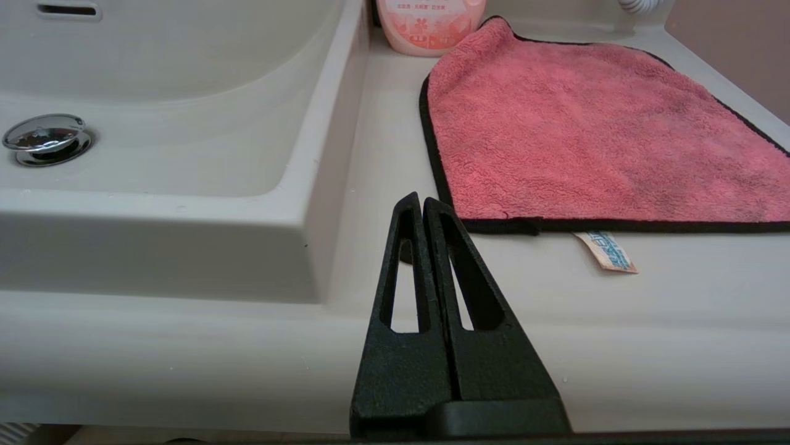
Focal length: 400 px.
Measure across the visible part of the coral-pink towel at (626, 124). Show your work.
Actual span ≈ 27.9 cm
Opposite edges: (423, 125), (751, 124)
Span in pixels = √((751 - 423)² + (125 - 124)²) = 328 px
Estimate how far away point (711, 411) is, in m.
0.172
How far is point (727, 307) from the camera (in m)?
0.203
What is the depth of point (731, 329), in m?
0.190
